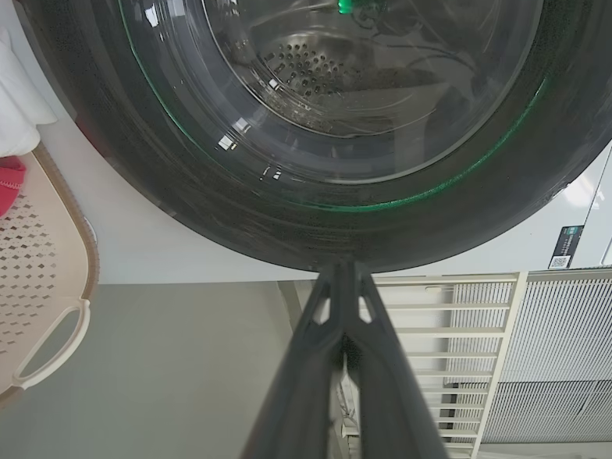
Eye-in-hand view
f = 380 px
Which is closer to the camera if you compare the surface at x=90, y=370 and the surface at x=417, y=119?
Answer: The surface at x=417, y=119 is closest.
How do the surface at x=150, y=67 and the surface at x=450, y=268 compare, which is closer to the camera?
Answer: It's the surface at x=150, y=67.
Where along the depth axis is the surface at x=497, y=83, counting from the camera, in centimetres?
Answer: It's roughly 33.8 cm from the lens.
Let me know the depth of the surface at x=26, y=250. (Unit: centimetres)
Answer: About 48.8 cm from the camera.
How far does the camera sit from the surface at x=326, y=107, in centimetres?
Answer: It's 40.3 cm away.
